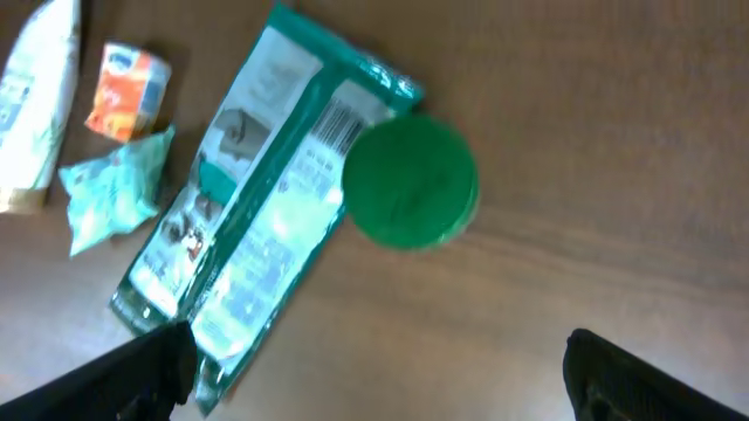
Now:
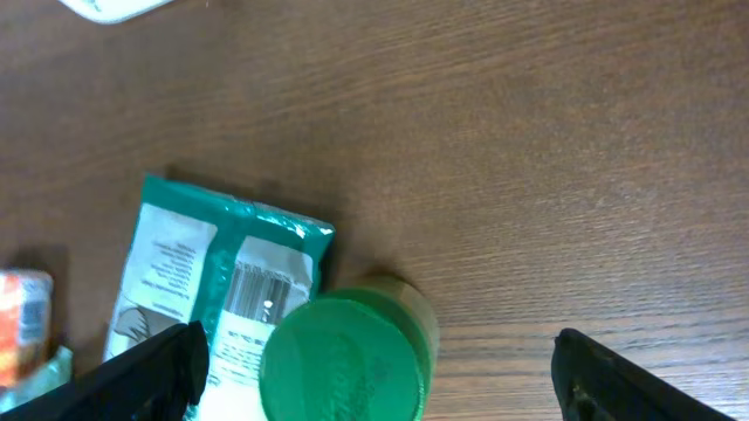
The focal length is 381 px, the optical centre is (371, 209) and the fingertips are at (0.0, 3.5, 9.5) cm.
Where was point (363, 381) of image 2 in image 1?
[425, 183]
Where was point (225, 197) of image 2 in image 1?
[338, 40]
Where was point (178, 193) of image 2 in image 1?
[299, 26]
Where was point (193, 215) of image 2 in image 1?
[307, 47]
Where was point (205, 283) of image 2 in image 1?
[300, 107]
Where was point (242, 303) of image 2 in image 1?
[325, 132]
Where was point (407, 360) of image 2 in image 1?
[465, 178]
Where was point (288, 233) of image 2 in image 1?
[381, 87]
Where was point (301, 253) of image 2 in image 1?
[387, 106]
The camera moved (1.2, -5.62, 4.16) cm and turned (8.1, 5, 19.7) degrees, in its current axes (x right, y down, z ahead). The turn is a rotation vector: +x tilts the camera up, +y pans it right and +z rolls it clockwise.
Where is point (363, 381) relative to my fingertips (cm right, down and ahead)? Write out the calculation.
In image 1: (425, 183)
Lens distortion: small
Without the rotation = (425, 183) rotated by (-8.1, -5, -19.7) degrees = (389, 225)
Shift in y = 225 − 381 = -156 px
Pixels from centre = 225 − 209 = 16 px
Depth = (focal length × move down − pixels from centre × move ahead) ÷ shift = (381 × (-5.62) − 16 × 4.16) ÷ (-156) = (-2141.22 − 66.56) ÷ (-156) = -2207.78 ÷ (-156) = 14.2 cm
Right of the camera = (x − centre x) × depth ÷ focal length = (363 − 371) × 14.2 ÷ 381 = -0.3 cm
Down from the camera = (y − centre y) × depth ÷ focal length = (381 − 209) × 14.2 ÷ 381 = 6.4 cm
Offset = (right, down, depth) − fingertips = (-0.3, 6.4, 14.2) − (0.0, 3.5, 9.5) = (-0.3, 2.9, 4.7) cm
Between the fingers? no
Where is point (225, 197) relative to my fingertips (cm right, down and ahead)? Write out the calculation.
In image 1: (338, 40)
Lens distortion: small
Without the rotation = (338, 40) rotated by (-8.1, -5, -19.7) degrees = (262, 123)
Shift in y = 123 − 197 = -74 px
Pixels from centre = 123 − 209 = -86 px
Depth = (focal length × move down − pixels from centre × move ahead) ÷ shift = (381 × (-5.62) − (-86) × 4.16) ÷ (-74) = (-2141.22 − (-357.76)) ÷ (-74) = -1783.46 ÷ (-74) = 24.1 cm
Right of the camera = (x − centre x) × depth ÷ focal length = (225 − 371) × 24.1 ÷ 381 = -9.2 cm
Down from the camera = (y − centre y) × depth ÷ focal length = (197 − 209) × 24.1 ÷ 381 = -0.8 cm
Offset = (right, down, depth) − fingertips = (-9.2, -0.8, 24.1) − (0.0, 3.5, 9.5) = (-9.2, -4.3, 14.6) cm
Between the fingers? no
